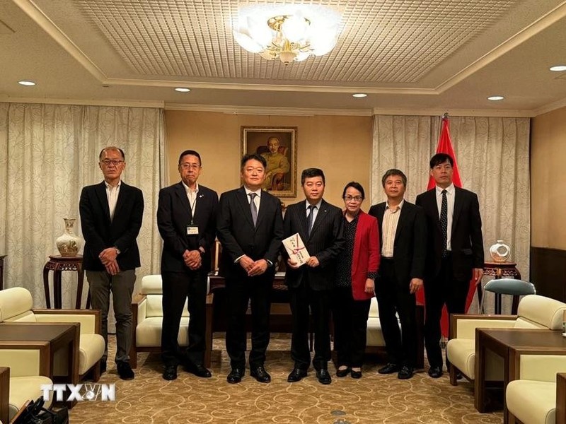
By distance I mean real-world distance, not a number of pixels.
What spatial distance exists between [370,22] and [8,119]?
174 inches

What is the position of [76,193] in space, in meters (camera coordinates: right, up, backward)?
(-2.32, 0.20, -6.44)

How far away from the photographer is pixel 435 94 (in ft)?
19.2

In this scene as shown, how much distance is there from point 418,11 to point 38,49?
110 inches

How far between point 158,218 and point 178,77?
5.75 ft

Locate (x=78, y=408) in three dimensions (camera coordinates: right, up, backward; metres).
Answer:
(-1.28, -1.23, -3.60)

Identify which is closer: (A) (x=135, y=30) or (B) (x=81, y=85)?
(A) (x=135, y=30)

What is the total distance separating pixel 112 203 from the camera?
4.28 meters

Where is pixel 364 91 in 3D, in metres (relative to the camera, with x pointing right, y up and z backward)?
(0.81, 1.21, -5.77)

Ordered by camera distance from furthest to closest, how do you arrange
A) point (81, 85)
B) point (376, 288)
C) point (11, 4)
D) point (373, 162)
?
point (373, 162) > point (81, 85) > point (376, 288) > point (11, 4)

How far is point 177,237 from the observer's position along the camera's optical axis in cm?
418

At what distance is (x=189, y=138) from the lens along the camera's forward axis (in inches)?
268

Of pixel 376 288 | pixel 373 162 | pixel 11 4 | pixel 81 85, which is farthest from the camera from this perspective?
pixel 373 162

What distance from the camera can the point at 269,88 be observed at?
5695 mm

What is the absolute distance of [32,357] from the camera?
302 cm

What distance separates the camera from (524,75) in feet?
16.4

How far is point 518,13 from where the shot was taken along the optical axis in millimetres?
3576

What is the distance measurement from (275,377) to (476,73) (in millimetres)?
3047

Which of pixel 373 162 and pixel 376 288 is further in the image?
pixel 373 162

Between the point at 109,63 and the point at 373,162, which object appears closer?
the point at 109,63

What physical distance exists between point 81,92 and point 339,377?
155 inches

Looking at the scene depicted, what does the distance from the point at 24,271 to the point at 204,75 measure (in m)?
3.04

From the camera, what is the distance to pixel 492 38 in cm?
410
